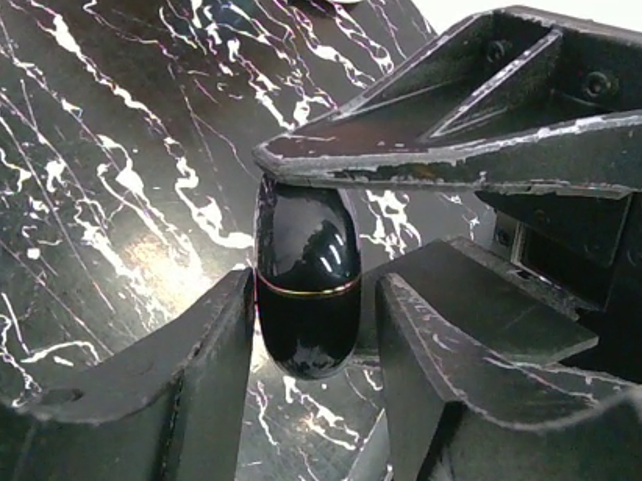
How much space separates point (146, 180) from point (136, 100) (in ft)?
0.20

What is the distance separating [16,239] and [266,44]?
270 millimetres

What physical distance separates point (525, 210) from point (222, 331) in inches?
4.23

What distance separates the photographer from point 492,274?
0.590 feet

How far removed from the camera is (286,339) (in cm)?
13.2

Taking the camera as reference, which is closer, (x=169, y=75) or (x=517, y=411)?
(x=517, y=411)

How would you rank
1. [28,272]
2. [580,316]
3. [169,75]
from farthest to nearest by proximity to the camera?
[169,75] → [28,272] → [580,316]

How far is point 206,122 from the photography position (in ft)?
1.50

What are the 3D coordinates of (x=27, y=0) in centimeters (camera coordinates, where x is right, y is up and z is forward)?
(-19.7, 16.1, 39.7)

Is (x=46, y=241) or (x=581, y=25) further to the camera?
(x=46, y=241)

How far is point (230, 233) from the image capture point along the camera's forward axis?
1.448 feet

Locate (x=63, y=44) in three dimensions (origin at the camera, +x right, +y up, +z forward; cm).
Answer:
(-17.5, 13.3, 40.4)

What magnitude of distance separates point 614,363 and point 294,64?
432 millimetres

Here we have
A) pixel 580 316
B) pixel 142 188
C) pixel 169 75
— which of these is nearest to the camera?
pixel 580 316

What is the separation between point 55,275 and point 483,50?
0.29m

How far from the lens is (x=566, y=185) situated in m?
0.12

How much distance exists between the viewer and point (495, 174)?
123 mm

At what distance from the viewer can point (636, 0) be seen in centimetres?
64.1

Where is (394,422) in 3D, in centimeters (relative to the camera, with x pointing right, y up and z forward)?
(1.4, -3.4, 11.7)

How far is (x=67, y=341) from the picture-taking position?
353mm

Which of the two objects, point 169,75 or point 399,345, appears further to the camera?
point 169,75

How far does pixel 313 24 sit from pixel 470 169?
0.48 metres

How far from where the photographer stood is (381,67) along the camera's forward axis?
607 millimetres
